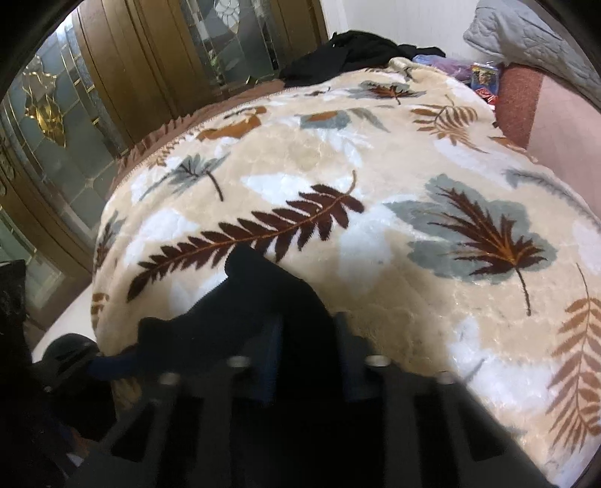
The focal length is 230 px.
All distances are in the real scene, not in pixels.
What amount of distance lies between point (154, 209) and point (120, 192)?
0.664 feet

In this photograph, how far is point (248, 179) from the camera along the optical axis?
0.682 feet

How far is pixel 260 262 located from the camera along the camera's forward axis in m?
0.166

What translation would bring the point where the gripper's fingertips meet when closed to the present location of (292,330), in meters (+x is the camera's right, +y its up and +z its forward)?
(-0.009, -0.006, 0.003)

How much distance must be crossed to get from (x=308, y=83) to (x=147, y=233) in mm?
490

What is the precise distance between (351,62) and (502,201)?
0.529 m

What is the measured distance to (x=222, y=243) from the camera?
185 millimetres

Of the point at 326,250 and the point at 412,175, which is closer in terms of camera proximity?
the point at 326,250

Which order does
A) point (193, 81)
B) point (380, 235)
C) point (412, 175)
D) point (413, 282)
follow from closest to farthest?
point (413, 282) < point (380, 235) < point (412, 175) < point (193, 81)

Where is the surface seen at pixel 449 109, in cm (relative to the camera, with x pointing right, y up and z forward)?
(22.5, 23.5, 25.5)

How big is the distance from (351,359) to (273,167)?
19.1 centimetres

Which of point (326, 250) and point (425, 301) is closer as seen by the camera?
point (425, 301)

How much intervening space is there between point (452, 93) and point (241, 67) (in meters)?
0.843

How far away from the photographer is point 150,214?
235 mm

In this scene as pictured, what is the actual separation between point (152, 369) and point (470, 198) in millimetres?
305

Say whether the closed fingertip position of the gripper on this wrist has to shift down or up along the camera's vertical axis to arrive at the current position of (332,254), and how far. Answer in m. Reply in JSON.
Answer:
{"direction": "up", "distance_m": 0.039}

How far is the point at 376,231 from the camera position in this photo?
0.542 ft

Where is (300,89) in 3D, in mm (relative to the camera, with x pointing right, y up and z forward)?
(-13, 388, 428)

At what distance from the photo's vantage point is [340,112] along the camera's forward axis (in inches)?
9.45

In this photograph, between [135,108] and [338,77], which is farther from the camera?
[135,108]

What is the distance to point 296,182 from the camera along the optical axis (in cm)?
21.3

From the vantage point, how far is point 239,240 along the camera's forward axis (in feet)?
0.610

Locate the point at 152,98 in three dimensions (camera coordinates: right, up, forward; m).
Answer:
(-0.573, 0.597, 0.562)

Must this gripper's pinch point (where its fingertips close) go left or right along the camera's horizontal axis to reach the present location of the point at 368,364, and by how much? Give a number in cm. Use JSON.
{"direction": "right", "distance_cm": 2.2}

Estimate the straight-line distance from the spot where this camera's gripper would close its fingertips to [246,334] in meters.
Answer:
0.041

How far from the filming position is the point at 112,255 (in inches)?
8.42

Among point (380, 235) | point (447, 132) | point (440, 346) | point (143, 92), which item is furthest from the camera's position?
point (143, 92)
